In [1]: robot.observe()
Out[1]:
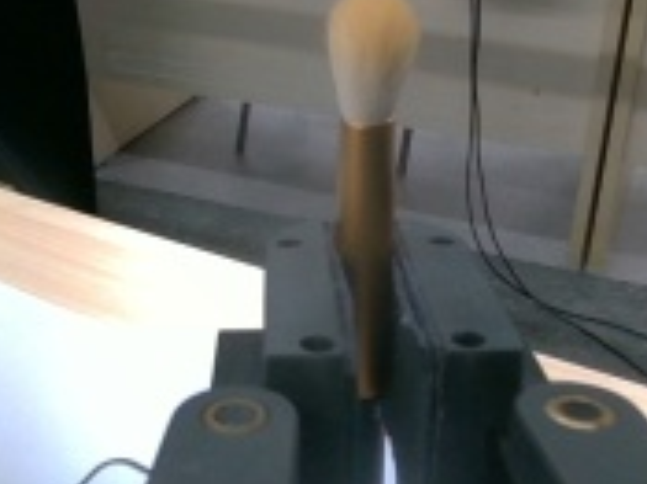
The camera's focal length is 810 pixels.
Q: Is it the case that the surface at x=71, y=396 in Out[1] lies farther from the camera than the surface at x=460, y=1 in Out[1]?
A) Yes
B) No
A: B)
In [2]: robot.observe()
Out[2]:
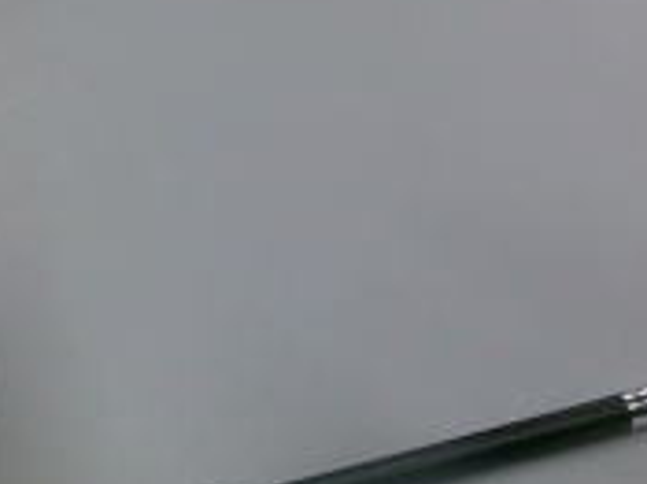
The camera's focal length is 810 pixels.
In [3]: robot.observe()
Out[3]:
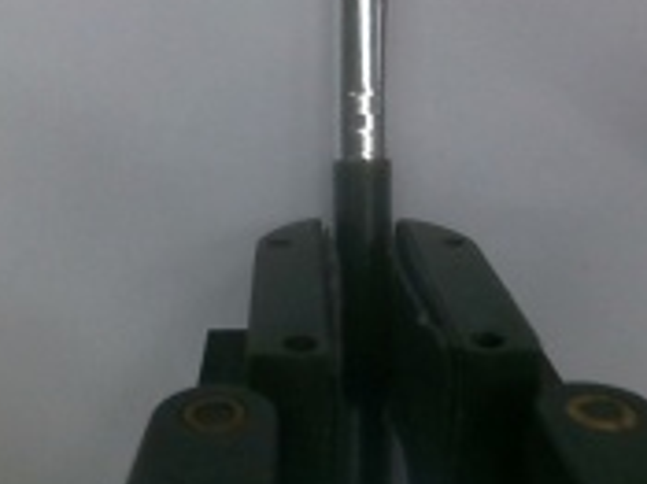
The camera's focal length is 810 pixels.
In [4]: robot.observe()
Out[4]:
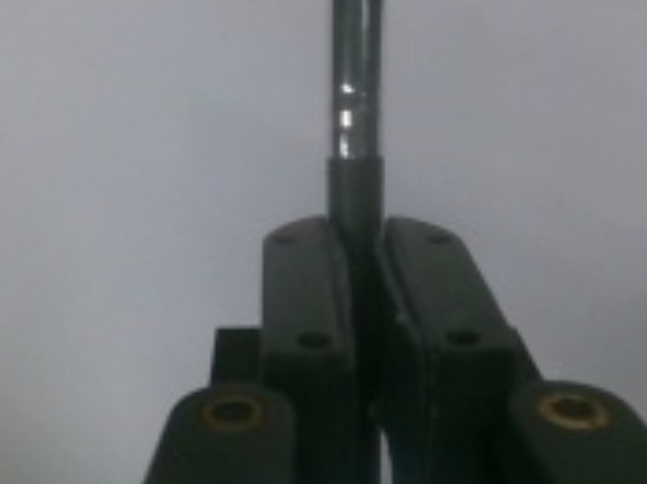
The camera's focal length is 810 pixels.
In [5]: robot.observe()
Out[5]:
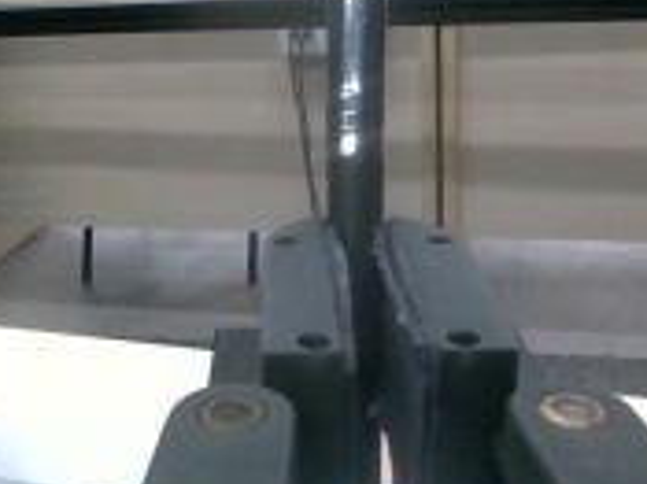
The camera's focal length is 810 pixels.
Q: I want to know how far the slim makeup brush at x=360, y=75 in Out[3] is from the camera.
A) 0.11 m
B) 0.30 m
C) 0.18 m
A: A)
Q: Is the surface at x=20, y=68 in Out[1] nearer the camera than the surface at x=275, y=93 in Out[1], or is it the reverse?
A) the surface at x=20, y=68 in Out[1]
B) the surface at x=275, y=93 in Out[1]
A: A)
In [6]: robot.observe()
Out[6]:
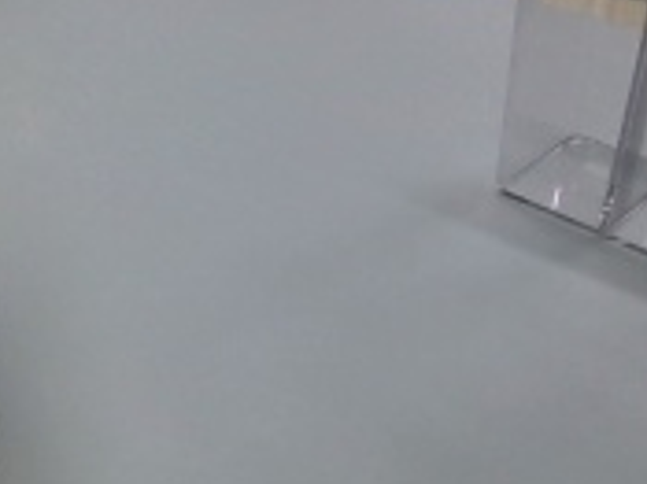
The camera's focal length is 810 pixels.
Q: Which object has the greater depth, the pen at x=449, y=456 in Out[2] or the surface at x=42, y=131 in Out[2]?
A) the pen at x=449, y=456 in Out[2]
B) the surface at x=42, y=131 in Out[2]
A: B)
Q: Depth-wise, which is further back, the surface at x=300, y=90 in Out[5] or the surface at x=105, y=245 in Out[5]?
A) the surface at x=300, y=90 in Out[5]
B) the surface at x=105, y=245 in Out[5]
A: B)
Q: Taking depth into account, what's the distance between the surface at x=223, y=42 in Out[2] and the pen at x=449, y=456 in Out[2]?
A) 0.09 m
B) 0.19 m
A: B)
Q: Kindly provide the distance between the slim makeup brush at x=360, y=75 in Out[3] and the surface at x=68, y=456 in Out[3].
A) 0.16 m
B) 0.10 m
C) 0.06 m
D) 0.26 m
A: C)
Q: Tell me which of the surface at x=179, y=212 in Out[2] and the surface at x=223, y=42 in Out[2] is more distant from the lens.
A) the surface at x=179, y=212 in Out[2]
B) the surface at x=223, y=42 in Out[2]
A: B)
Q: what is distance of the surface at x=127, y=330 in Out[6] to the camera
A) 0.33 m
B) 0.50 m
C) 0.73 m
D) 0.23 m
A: D)
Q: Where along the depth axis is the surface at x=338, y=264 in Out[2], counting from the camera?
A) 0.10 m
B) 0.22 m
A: B)
